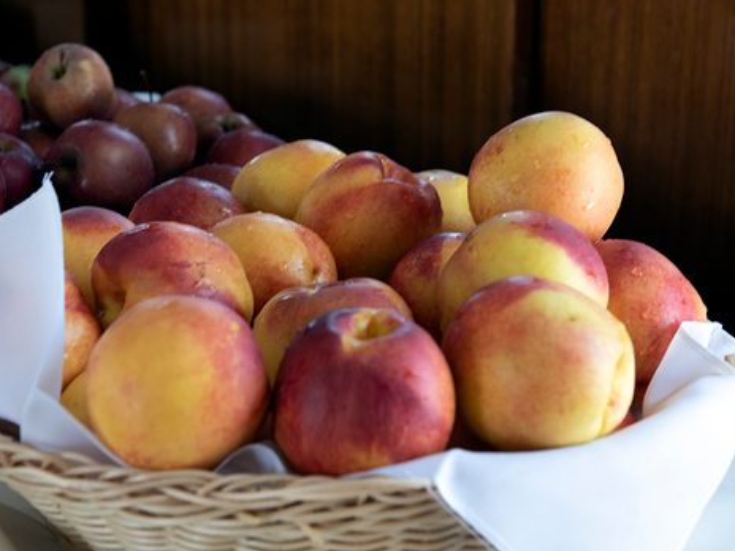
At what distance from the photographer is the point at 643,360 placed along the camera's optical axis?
2.12 feet

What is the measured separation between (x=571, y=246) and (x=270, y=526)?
228 millimetres

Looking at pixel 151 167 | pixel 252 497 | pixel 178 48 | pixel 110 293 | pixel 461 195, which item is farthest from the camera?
pixel 178 48

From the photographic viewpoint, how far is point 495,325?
1.80ft

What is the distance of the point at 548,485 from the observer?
52 cm

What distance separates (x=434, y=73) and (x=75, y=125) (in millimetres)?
429

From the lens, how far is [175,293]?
0.62 metres

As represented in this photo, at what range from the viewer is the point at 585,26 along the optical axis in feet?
3.54

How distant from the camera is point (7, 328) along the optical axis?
61 cm

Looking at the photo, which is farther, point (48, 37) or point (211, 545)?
point (48, 37)

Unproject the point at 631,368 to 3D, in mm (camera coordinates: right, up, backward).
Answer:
(129, -45, -562)

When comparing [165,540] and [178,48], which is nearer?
[165,540]

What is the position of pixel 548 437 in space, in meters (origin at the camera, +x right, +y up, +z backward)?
(0.09, -0.08, -0.54)

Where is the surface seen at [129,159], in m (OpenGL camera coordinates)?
(-0.20, 0.10, -0.93)

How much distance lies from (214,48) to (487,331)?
108 centimetres

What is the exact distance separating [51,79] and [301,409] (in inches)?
24.0

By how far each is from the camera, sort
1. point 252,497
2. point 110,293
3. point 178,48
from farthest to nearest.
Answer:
point 178,48, point 110,293, point 252,497

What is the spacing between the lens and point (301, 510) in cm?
50

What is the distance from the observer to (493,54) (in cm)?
115

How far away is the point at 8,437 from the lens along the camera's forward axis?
0.56 m

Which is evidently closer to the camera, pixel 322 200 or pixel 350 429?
pixel 350 429

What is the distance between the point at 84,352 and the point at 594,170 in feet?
1.06

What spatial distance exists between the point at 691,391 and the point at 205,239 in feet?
0.91
